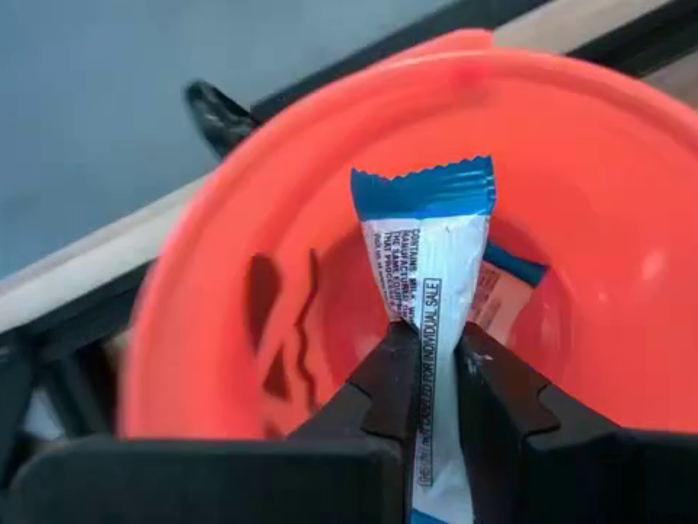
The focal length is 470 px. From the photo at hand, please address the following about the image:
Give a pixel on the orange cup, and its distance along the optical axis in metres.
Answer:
(681, 249), 0.108 metres

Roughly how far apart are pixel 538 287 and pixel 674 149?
9.6 centimetres

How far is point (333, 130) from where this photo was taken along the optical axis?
10.1cm

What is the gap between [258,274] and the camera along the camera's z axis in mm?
136

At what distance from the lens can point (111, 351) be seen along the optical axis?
22.3cm

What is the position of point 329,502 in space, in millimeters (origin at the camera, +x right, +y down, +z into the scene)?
(-1, 18, 35)

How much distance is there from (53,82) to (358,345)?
0.19 meters

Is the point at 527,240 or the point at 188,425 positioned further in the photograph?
the point at 527,240

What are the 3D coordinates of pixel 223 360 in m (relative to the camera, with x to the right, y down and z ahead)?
(-0.034, 0.027, 0.131)

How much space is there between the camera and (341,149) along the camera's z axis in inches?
4.29

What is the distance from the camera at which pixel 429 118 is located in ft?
0.34

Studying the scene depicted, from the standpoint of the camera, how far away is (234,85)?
0.713 ft

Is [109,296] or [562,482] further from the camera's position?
[109,296]

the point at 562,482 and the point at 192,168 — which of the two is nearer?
the point at 562,482

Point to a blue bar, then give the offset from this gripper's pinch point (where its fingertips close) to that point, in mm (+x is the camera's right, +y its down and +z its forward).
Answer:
(431, 284), offset (-4, -15, -14)

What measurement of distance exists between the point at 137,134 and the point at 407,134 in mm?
160

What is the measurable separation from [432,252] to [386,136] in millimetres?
33

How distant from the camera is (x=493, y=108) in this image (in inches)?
3.94

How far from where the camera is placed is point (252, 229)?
0.387 ft
